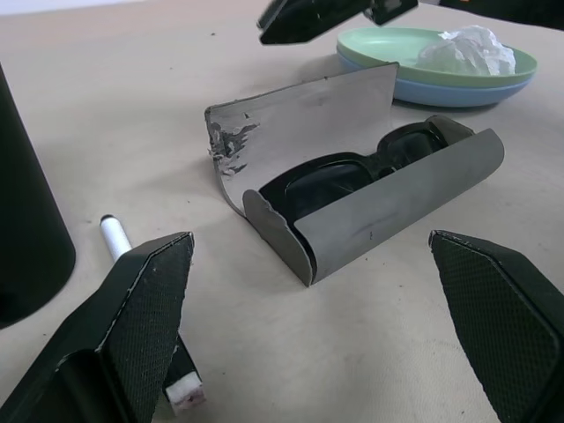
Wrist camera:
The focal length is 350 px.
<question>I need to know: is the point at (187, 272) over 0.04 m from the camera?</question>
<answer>Yes</answer>
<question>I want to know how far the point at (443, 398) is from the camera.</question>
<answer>0.129 m</answer>
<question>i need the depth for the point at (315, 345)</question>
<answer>0.145 m</answer>
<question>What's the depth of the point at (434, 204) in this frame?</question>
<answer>0.203 m</answer>
